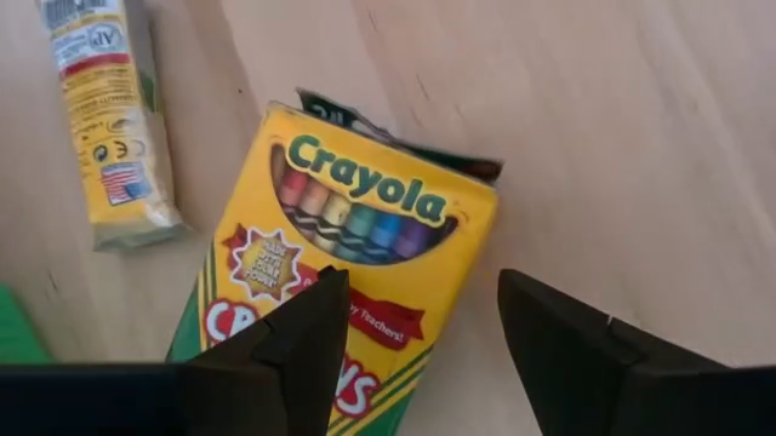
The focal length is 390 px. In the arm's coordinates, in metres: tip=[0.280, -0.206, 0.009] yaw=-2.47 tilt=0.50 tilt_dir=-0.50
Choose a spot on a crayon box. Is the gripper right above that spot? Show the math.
Crayon box: at (346, 259)
Spot straight below the gripper: (427, 289)
Gap right in the image ≈ -0.020 m
Gap up in the image ≈ 0.008 m
Image right, in the arm's axes = (cos(yaw), sin(yaw)) = (cos(-2.47), sin(-2.47)) = (-0.783, -0.622)
Image up, in the arm's axes = (-sin(yaw), cos(yaw)) = (0.622, -0.783)
Move = gap right × image right + gap up × image up = -0.020 × (-0.783, -0.622) + 0.008 × (0.622, -0.783) = (0.021, 0.006) m
Goal = tip + move = (0.280, -0.206) + (0.021, 0.006) = (0.301, -0.200) m
Distance to move = √(0.021² + 0.006²) = 0.022 m
Lined up (within 0.02 m)? 0.022 ≥ 0.02, so no
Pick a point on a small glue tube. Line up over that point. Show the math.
Small glue tube: at (110, 115)
Spot straight below the gripper: (427, 289)
Gap right in the image ≈ -0.105 m
Gap up in the image ≈ 0.057 m
Image right, in the arm's axes = (cos(yaw), sin(yaw)) = (cos(-2.47), sin(-2.47)) = (-0.783, -0.622)
Image up, in the arm's axes = (-sin(yaw), cos(yaw)) = (0.622, -0.783)
Move = gap right × image right + gap up × image up = -0.105 × (-0.783, -0.622) + 0.057 × (0.622, -0.783) = (0.118, 0.021) m
Goal = tip + move = (0.280, -0.206) + (0.118, 0.021) = (0.398, -0.185) m
Distance to move = √(0.118² + 0.021²) = 0.120 m
Lined up before the move (within 0.02 m)? 0.120 ≥ 0.02, so no
